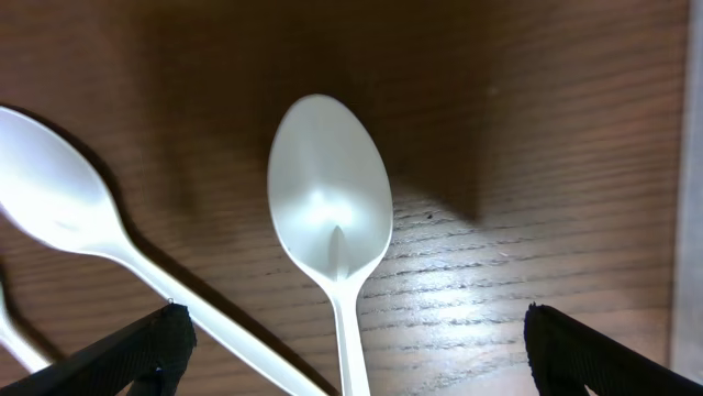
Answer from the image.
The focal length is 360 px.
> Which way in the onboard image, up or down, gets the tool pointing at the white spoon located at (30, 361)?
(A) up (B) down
B
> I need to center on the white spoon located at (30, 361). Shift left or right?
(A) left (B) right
A
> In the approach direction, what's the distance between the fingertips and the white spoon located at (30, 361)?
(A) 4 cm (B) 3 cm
B
